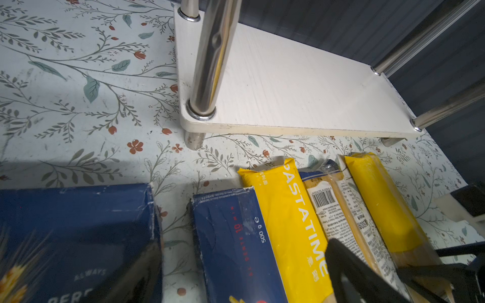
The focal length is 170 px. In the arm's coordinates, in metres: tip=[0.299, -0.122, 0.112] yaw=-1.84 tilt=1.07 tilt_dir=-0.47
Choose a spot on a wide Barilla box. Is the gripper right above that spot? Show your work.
Wide Barilla box: pixel (231, 240)
Going straight down, the gripper lands at: (215, 257)
Offset right in the image ≈ 0.014 m
Offset up in the image ≈ 0.012 m
Image right, in the arm's axes = (cos(yaw), sin(yaw)) = (cos(-1.84), sin(-1.84)) = (-0.266, -0.964)
Image up, in the arm's axes = (-sin(yaw), cos(yaw)) = (0.964, -0.266)
Move = offset right * image right + offset up * image up = 0.014 * (-0.266, -0.964) + 0.012 * (0.964, -0.266) = (0.008, -0.017) m
Goal = tip + move = (0.299, -0.122) + (0.008, -0.017) = (0.307, -0.139) m
Length of the move = sqrt(0.008^2 + (-0.017)^2) = 0.019 m
Lined up (within 0.02 m)? 0.019 < 0.02, so yes
